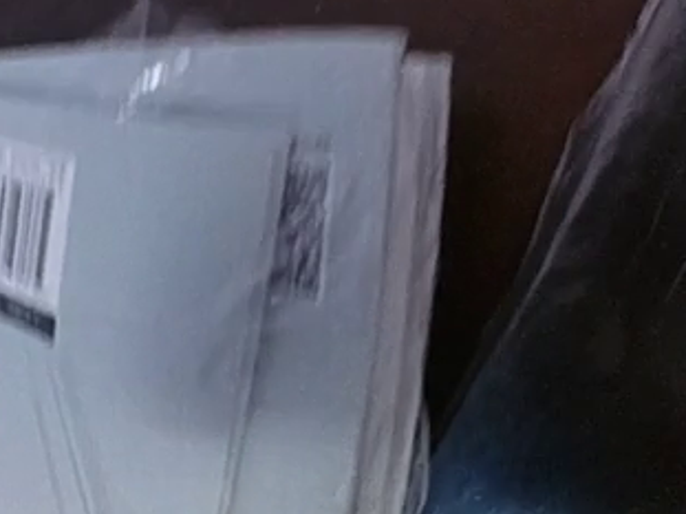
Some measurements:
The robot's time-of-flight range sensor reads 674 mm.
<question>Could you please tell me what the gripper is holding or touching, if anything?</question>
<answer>Nothing visible; no gripper in view</answer>
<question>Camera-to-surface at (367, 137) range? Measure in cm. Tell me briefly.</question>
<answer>Around 9.8cm.</answer>
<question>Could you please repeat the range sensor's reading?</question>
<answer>674 mm</answer>
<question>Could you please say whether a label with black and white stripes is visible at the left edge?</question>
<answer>Yes, a barcode-like striped label is partly visible at the left edge.</answer>
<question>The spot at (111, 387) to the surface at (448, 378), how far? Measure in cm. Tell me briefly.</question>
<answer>I'd say 6.0cm.</answer>
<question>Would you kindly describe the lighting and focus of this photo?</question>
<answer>Dim and rather blurry</answer>
